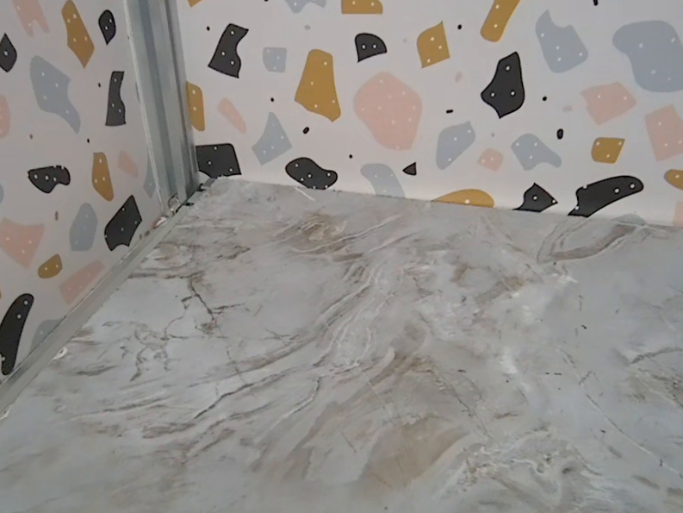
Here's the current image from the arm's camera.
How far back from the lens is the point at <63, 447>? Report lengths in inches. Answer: 10.7
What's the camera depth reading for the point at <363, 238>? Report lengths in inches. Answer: 17.7
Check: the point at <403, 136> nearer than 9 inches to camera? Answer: No
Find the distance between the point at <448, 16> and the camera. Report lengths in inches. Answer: 18.8
